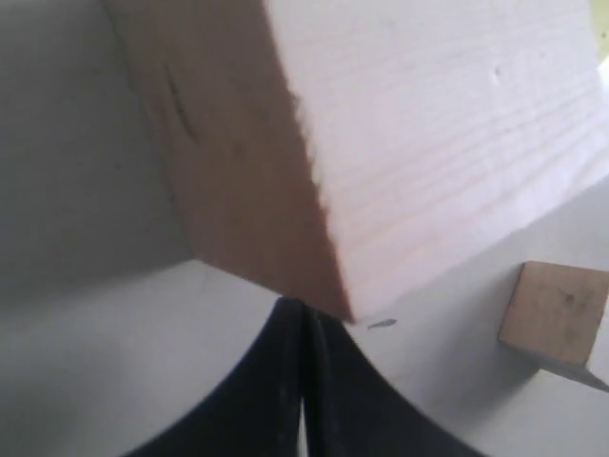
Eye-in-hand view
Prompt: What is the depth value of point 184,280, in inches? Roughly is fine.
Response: 5

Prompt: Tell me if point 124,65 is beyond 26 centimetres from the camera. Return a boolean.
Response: false

